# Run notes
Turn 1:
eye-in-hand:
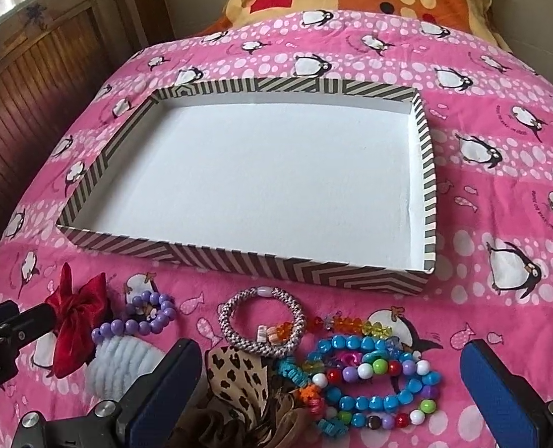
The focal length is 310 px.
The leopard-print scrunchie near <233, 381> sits 17.1 cm from the camera.
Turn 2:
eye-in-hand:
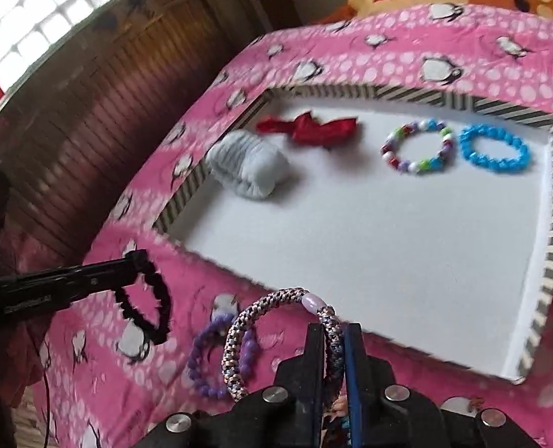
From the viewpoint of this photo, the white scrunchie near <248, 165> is 29.1 cm away.
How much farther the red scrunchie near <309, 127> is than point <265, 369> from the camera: 9.5 cm.
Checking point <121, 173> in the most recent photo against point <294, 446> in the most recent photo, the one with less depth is point <294, 446> in the most recent photo.
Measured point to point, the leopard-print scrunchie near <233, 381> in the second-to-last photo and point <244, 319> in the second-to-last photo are 4.7 cm apart.
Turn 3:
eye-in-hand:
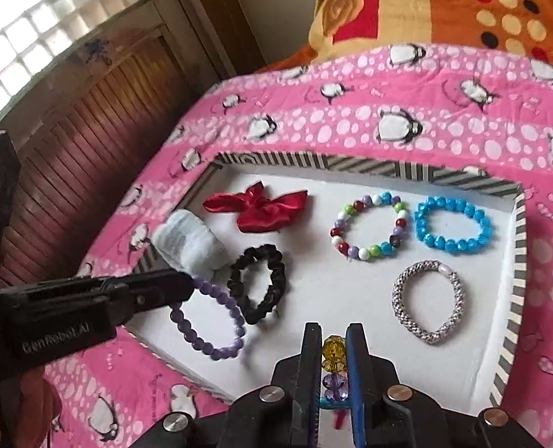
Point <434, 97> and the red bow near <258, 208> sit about 24.2 cm from each other.
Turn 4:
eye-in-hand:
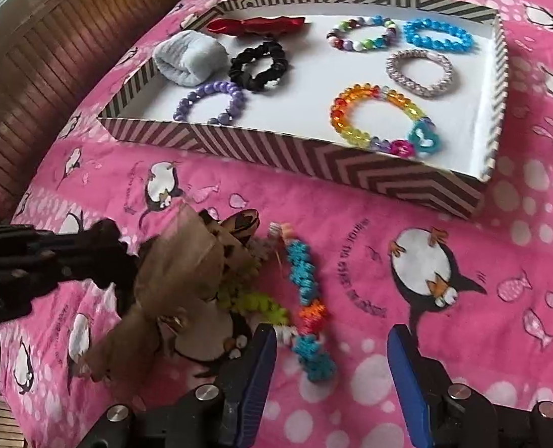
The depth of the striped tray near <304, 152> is 16.3 cm.
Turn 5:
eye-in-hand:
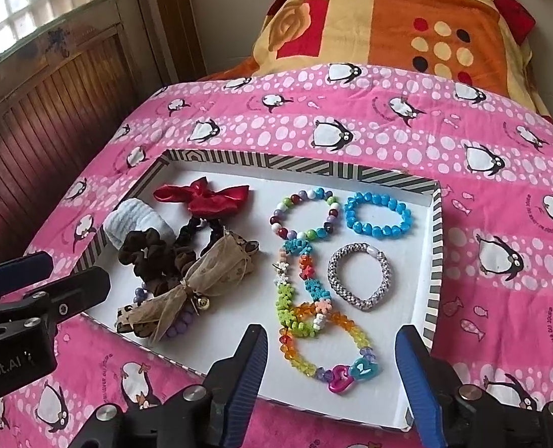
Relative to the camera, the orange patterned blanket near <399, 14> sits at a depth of 43.9 cm.
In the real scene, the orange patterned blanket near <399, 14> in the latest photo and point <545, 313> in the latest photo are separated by 53.2 cm, point to point.
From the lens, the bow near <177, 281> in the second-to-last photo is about 14.1 cm away.
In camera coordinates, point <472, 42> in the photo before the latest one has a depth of 21.0 cm.
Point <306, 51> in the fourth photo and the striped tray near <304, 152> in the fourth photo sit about 15.8 cm from each other.
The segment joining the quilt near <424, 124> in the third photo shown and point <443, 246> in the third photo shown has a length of 15.7 cm.
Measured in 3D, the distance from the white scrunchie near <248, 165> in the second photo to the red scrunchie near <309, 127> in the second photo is 7.1 cm.
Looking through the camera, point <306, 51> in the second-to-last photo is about 26.0 cm away.
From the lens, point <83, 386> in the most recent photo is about 22.4 cm away.
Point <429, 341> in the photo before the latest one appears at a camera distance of 12.2 cm.
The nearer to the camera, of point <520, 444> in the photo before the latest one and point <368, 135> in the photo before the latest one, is point <520, 444> in the photo before the latest one.
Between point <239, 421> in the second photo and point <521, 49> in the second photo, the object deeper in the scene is point <521, 49> in the second photo.
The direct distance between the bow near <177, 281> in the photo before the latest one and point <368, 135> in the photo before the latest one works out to 13.6 cm.
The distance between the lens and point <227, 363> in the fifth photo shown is 9.4 cm.
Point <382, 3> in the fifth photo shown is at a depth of 45.0 cm.
